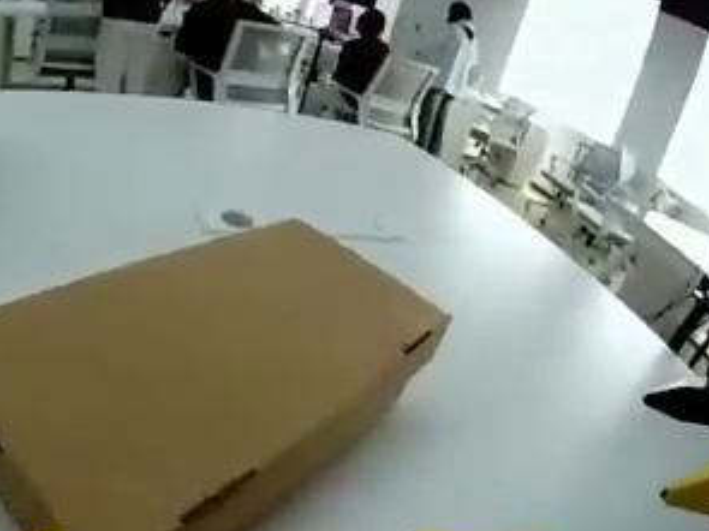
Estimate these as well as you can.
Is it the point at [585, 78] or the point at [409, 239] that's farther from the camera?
the point at [585, 78]
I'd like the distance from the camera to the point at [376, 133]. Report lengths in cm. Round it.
131 cm
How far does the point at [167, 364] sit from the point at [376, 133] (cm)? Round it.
115 cm
